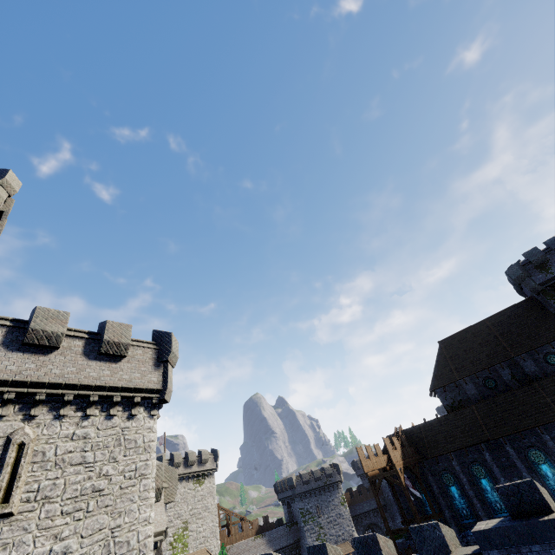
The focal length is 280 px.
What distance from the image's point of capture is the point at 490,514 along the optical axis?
24938 millimetres

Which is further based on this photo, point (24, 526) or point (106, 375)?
point (106, 375)

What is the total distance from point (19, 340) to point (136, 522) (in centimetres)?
930

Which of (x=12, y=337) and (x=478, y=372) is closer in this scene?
(x=12, y=337)

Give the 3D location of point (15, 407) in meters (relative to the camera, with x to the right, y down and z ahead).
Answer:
(-10.53, 5.20, 11.14)

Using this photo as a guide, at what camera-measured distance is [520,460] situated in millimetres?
24734

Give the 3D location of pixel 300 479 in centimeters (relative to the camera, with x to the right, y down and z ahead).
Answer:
(444, 3892, 5356)

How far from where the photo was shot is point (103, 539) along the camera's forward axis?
1074 centimetres

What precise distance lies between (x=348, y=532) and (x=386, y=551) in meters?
51.5

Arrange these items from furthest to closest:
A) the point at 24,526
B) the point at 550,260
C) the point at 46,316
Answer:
the point at 550,260
the point at 46,316
the point at 24,526

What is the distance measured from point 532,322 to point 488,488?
1744 cm

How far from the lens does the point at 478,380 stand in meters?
30.9

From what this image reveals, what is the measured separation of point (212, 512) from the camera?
143ft

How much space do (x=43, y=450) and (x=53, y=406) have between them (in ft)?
5.52

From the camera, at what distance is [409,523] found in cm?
2603

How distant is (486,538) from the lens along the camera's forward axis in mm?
9930

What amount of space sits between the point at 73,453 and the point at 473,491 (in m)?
33.0

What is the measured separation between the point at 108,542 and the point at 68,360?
7537mm

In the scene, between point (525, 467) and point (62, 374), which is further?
point (525, 467)

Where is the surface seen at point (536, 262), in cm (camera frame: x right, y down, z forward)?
(2797, -164, 2998)

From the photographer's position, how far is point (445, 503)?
27.1 meters

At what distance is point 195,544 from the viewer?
39.8m

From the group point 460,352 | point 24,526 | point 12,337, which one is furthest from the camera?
point 460,352
